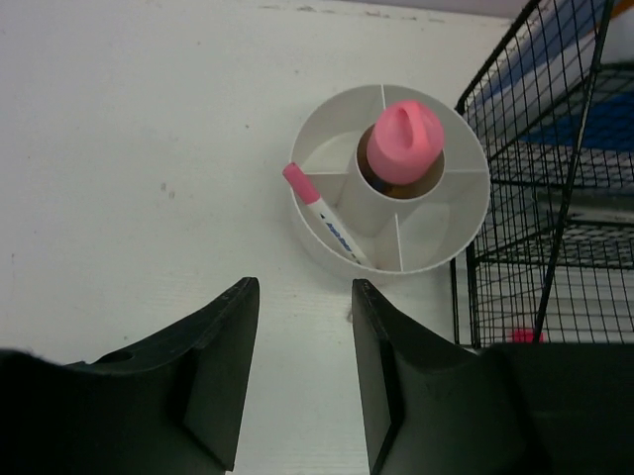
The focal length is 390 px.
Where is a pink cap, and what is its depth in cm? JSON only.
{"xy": [406, 143], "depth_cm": 21.5}
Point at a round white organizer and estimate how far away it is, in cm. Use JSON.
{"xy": [408, 237], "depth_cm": 33.2}
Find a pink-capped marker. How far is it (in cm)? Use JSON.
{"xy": [295, 177], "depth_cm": 25.9}
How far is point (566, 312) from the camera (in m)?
0.356
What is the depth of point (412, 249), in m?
0.328
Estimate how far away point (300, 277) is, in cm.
34.8
